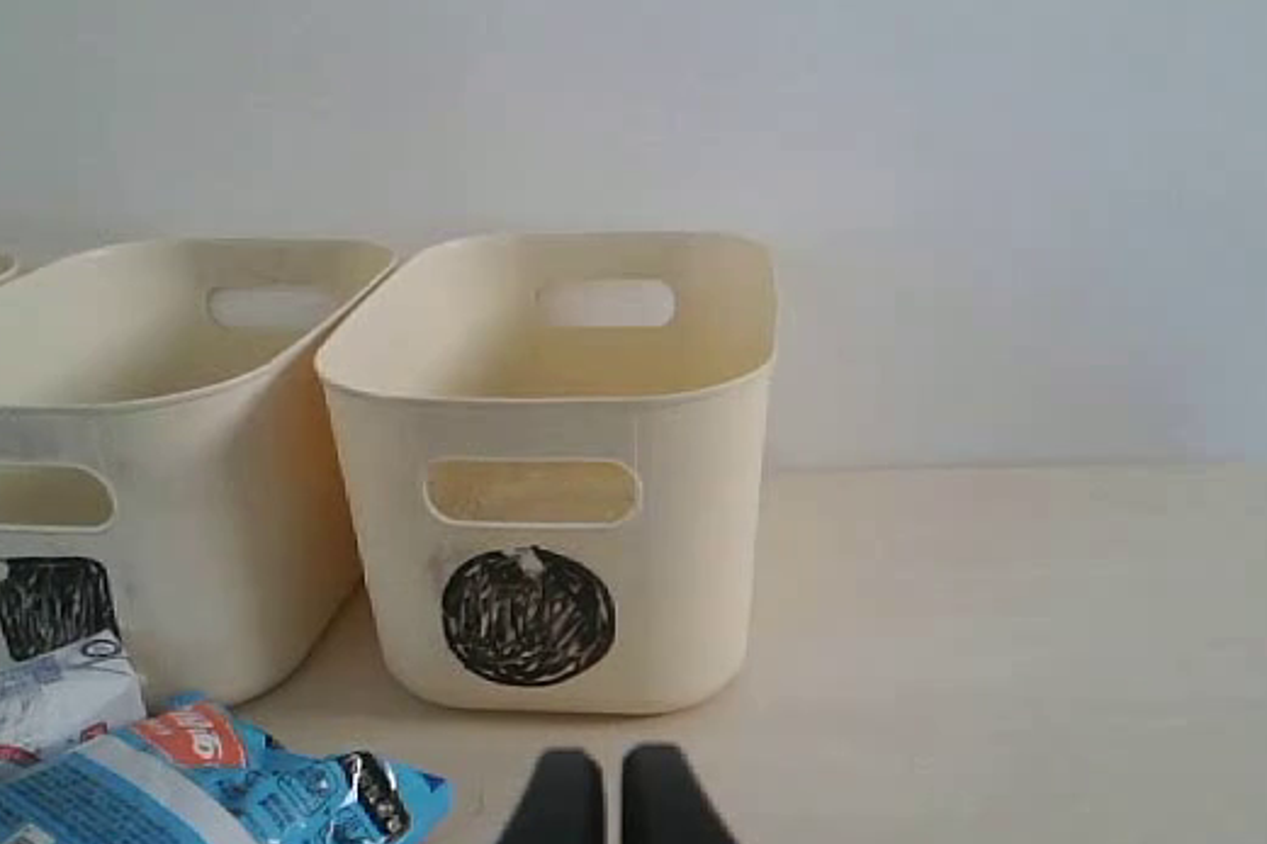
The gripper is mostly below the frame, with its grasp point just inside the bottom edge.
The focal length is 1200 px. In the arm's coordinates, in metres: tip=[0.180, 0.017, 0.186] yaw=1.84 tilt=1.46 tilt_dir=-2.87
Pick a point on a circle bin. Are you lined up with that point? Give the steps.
Circle bin: at (463, 414)
Spot straight below the gripper: below the image
Offset right in the image ≈ -0.052 m
Offset up in the image ≈ 0.294 m
Image right, in the arm's axes = (cos(yaw), sin(yaw)) = (cos(1.84), sin(1.84)) = (-0.266, 0.964)
Image up, in the arm's axes = (-sin(yaw), cos(yaw)) = (-0.964, -0.266)
Move = offset right × image right + offset up × image up = -0.052 × (-0.266, 0.964) + 0.294 × (-0.964, -0.266) = (-0.270, -0.128) m
Target = tip + move = (0.180, 0.017) + (-0.270, -0.128) = (-0.090, -0.111) m
Length of the move = √((-0.270)² + (-0.128)²) = 0.299 m
Lined up (within 0.02 m)? 0.299 ≥ 0.02, so no
